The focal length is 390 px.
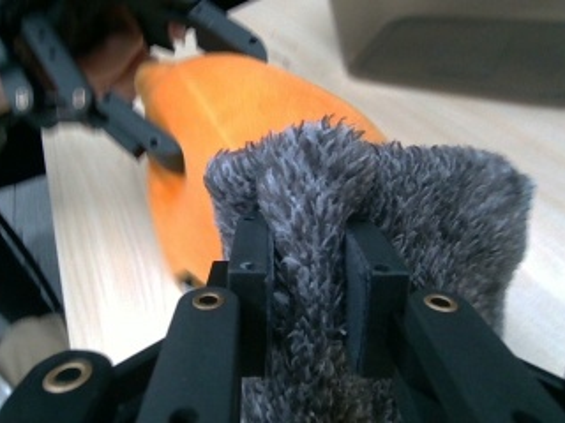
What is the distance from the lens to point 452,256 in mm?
97

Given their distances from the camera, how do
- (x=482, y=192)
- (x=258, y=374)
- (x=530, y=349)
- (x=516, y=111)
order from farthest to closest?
(x=516, y=111)
(x=530, y=349)
(x=482, y=192)
(x=258, y=374)

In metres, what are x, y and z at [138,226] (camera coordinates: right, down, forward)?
(-0.109, 0.011, 0.284)

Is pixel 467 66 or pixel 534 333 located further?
pixel 467 66

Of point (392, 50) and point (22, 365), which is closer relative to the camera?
point (22, 365)

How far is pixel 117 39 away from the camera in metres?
0.178

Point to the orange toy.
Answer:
(232, 97)

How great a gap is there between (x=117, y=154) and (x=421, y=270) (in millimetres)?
327

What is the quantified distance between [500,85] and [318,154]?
0.274 m

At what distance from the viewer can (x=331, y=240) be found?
0.085m

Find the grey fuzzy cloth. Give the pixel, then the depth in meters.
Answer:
(421, 201), 0.095 meters

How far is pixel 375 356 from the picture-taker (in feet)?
0.250

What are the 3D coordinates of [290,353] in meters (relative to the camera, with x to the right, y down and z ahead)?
(0.002, 0.030, 0.082)

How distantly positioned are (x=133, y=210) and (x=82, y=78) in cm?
16.6

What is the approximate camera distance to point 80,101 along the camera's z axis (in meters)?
0.139

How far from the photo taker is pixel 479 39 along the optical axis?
1.115 ft

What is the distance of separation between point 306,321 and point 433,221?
0.041 metres

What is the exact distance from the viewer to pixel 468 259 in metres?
0.098

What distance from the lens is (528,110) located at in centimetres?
27.7
